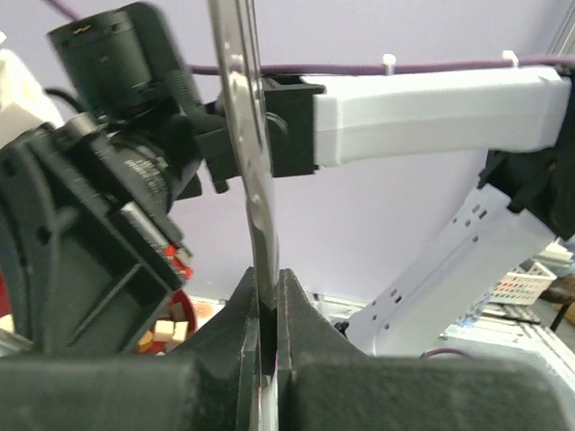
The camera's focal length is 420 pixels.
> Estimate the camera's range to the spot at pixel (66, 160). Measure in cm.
18.4cm
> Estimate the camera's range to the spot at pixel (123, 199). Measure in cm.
19.9cm
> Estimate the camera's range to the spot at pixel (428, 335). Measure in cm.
37.7cm
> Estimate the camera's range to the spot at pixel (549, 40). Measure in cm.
64.5cm
